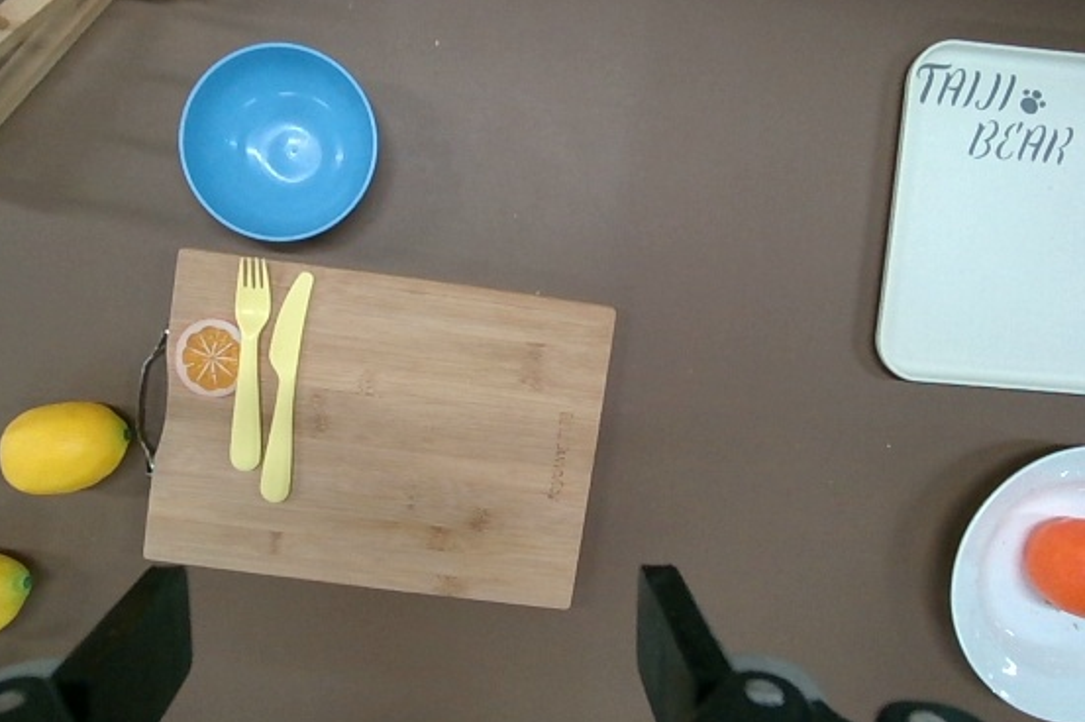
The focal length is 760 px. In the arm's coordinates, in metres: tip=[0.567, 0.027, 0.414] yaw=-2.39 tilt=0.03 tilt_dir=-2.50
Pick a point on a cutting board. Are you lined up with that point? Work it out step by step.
Cutting board: pixel (389, 426)
Spot straight below the gripper: (433, 328)
Error right in the picture: about -0.035 m
Error up in the picture: about -0.073 m
Picture right, in the arm's axes = (cos(yaw), sin(yaw)) = (cos(-2.39), sin(-2.39)) = (-0.731, -0.683)
Picture up, in the arm's axes = (-sin(yaw), cos(yaw)) = (0.683, -0.731)
Move = error right * picture right + error up * picture up = -0.035 * (-0.731, -0.683) + (-0.073) * (0.683, -0.731) = (-0.024, 0.077) m
Target = tip + move = (0.567, 0.027) + (-0.024, 0.077) = (0.543, 0.104) m
Distance to move = sqrt((-0.024)^2 + 0.077^2) = 0.081 m
Lined up (within 0.02 m)? 0.081 >= 0.02, so no
